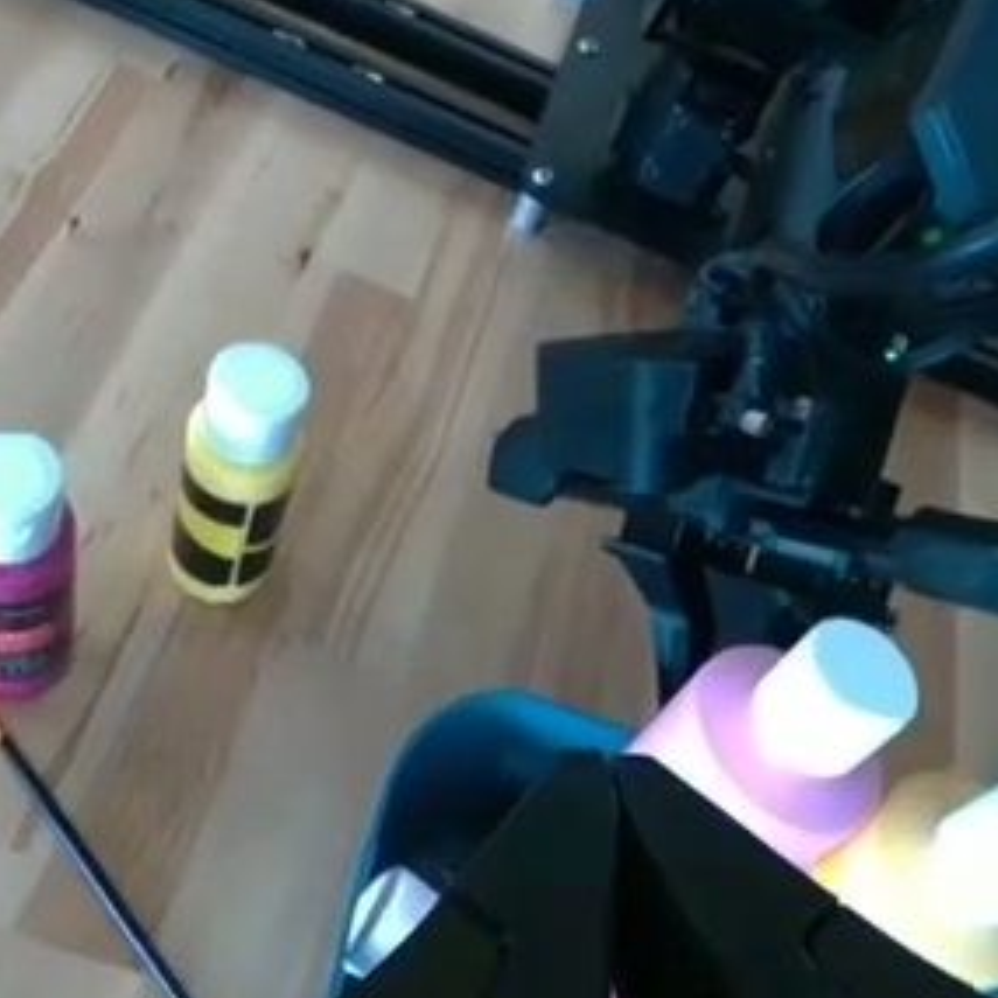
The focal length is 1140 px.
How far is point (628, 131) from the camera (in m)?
0.508
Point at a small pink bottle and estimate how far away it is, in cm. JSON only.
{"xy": [1, 527], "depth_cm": 26.9}
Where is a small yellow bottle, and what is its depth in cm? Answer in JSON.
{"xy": [243, 425], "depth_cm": 30.5}
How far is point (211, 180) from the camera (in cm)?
46.8
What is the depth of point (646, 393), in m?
0.270
